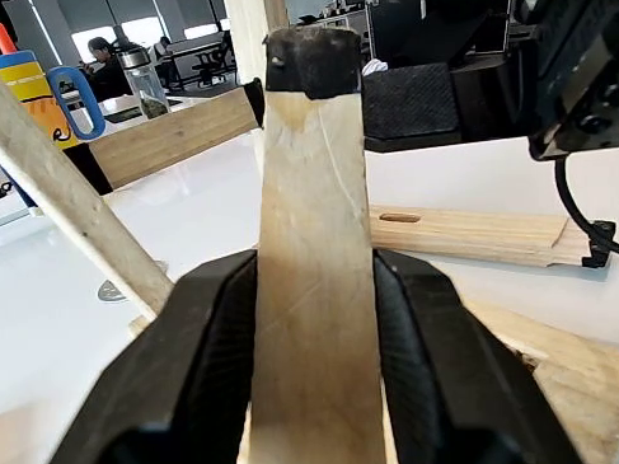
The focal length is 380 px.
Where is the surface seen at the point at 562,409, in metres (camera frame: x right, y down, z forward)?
(0.091, 0.064, 0.138)

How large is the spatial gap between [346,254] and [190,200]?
1.441 ft

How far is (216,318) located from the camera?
0.221 feet

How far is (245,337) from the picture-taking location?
3.09 inches

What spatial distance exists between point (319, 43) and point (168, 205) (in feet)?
1.425

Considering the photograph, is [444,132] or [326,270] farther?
[444,132]

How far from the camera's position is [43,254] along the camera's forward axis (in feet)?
1.451

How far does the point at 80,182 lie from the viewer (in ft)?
0.530

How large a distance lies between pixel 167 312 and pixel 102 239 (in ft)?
0.395

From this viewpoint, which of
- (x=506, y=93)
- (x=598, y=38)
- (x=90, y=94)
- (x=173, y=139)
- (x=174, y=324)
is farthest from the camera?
(x=90, y=94)

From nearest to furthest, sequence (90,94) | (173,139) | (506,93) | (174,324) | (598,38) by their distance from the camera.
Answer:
(174,324), (598,38), (506,93), (173,139), (90,94)

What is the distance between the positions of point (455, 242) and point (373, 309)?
193mm

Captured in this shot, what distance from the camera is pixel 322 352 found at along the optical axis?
0.080m

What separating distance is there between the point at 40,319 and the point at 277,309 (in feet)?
1.076

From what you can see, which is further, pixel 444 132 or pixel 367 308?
pixel 444 132

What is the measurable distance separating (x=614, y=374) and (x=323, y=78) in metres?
0.151

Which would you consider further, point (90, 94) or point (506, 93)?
point (90, 94)

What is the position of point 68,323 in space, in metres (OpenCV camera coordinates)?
(-0.193, 0.073, 0.308)

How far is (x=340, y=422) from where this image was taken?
0.247 ft

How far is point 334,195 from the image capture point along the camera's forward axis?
0.294 feet

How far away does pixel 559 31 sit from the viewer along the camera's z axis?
0.106m

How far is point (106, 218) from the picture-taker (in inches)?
6.67

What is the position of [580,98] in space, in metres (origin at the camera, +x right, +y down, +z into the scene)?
(0.070, -0.035, 0.100)
